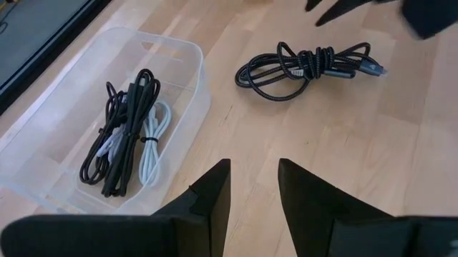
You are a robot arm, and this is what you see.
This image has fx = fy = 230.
Looking at this frame, how far are the fingertips from the bin at 182,78? Answer in mm. Reply in plain English.
approx 270 millimetres
